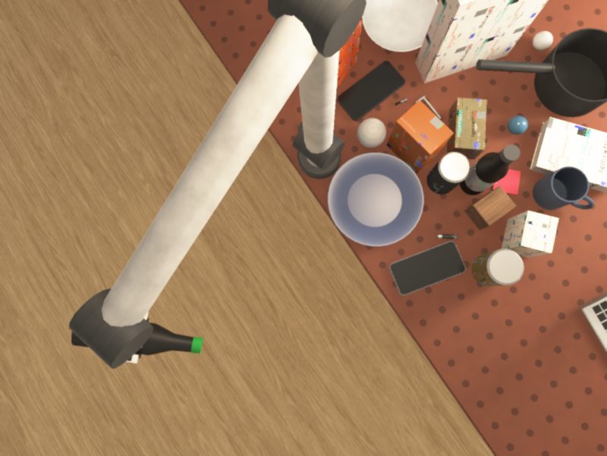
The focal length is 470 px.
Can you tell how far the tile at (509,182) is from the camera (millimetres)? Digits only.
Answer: 1074
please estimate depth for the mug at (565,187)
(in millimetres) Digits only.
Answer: 1066
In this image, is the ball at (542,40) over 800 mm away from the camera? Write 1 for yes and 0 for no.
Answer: 1
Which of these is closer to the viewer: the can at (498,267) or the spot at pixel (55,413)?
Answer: can at (498,267)
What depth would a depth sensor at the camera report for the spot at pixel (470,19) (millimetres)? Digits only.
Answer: 884
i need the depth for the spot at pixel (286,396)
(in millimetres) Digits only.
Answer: 1896
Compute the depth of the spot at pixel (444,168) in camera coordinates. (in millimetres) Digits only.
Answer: 967
